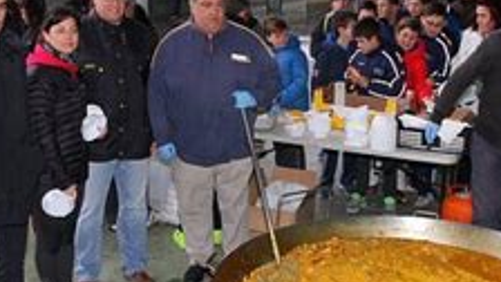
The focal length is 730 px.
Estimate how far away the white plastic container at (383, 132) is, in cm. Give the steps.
Opposite edges: (383, 113), (383, 151)
Real size ~ 26.4 cm
Size in pixels = 151 - 113 = 38 px
Depth = focal length * real size / size in pixels = 730 * 26.4 / 38 = 507.2 cm
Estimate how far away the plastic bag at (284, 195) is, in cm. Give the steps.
Opposite edges: (264, 189), (309, 189)
Real size ~ 34.8 cm
Size in pixels = 309 - 264 = 45 px
Depth = focal length * real size / size in pixels = 730 * 34.8 / 45 = 564.5 cm
